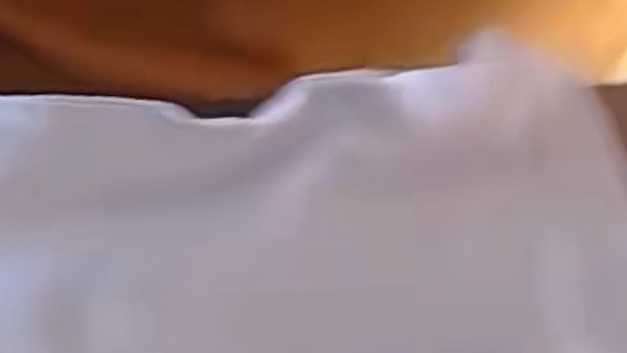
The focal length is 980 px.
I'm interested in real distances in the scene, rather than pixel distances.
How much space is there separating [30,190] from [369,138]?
7.0cm

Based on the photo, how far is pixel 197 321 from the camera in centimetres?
18.7

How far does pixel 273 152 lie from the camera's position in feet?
0.63

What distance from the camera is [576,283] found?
19.6 centimetres

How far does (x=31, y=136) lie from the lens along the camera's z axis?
0.653 ft

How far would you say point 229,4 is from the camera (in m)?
0.24

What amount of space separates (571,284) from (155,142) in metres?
0.09

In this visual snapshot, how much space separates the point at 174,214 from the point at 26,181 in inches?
1.30

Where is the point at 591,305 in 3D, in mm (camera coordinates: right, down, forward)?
(53, 25, 195)

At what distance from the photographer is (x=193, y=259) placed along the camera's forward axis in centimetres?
18.9

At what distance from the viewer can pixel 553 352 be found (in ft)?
0.62

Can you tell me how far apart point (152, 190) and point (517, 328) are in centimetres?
7.5

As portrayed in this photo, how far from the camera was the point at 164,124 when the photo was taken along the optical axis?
0.19m

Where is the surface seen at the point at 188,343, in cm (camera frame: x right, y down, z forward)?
(-2.4, 3.2, 18.6)

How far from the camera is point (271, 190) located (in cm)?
19.2

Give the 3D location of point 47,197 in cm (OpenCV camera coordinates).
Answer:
(-5.4, 0.4, 19.5)

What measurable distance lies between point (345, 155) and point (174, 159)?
3.3cm
